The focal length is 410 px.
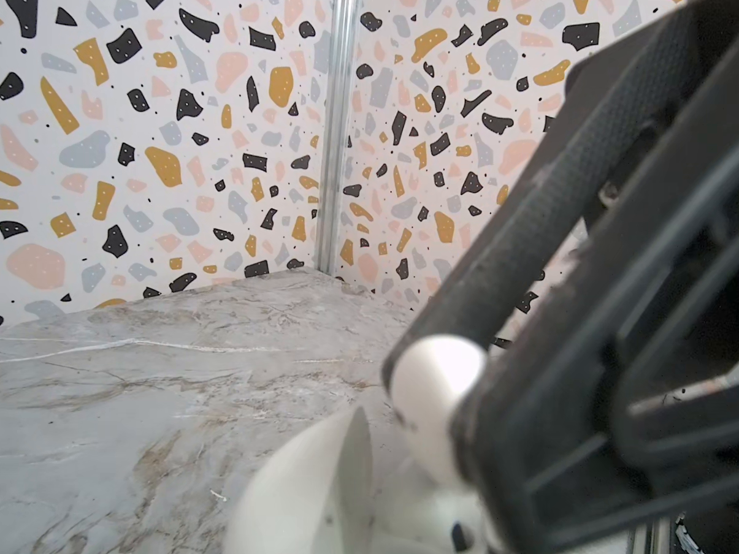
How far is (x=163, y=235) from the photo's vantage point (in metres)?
0.711

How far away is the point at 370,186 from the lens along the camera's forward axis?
0.903m

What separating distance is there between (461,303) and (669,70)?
58 mm

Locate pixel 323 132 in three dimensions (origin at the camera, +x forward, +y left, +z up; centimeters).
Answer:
(90.3, 8.8, 27.4)

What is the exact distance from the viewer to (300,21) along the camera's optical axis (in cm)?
79.4

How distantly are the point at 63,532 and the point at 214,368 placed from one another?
0.744ft

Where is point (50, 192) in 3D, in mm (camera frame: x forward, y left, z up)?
(592, 395, 96)

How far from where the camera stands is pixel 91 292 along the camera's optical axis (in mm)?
655

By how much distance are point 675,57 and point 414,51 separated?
0.810m

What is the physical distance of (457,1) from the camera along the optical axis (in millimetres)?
744

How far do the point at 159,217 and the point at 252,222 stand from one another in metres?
0.167

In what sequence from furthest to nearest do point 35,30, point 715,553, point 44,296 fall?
point 44,296, point 35,30, point 715,553

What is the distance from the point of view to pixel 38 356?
1.681ft

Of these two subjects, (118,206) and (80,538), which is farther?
(118,206)

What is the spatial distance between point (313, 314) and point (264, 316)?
7.8cm

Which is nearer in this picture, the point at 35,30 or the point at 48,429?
the point at 48,429

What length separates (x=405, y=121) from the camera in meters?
0.833

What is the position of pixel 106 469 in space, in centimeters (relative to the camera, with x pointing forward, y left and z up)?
(36.9, 21.8, -15.3)

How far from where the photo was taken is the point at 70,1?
1.839 feet

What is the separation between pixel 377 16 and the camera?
83.1 cm

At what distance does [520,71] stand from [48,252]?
0.738m

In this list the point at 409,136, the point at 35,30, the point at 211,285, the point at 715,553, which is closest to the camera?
the point at 715,553

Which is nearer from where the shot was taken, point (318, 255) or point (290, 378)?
point (290, 378)
